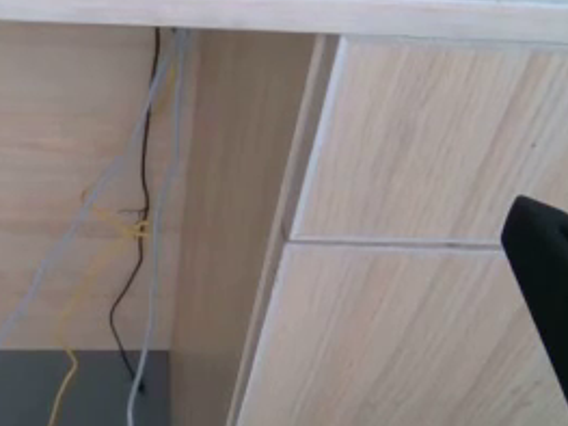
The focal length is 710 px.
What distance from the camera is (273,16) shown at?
0.310 meters

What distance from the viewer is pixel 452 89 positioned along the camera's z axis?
352mm

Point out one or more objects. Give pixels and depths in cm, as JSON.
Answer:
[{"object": "cabinet drawer", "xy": [530, 148], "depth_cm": 37.8}]

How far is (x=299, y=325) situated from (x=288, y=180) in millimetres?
110

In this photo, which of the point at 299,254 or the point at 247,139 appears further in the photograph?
the point at 247,139

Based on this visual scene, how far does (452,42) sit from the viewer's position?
1.105 ft

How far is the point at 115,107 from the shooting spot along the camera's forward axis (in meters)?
0.864

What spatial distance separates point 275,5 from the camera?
0.306 meters

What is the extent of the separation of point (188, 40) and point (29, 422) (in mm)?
667

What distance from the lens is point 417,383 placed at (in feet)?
1.682

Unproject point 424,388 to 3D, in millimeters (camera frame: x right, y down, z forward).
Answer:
(96, 125, 518)

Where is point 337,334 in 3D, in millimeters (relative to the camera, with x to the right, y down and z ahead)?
(32, 78, 460)

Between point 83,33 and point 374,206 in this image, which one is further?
point 83,33

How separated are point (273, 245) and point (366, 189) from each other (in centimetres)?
6.5

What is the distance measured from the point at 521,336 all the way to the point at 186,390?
476mm

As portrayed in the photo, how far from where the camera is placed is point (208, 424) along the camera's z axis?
25.07 inches

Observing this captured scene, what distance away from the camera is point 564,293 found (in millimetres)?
119

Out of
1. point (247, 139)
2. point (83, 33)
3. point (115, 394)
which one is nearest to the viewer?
point (247, 139)
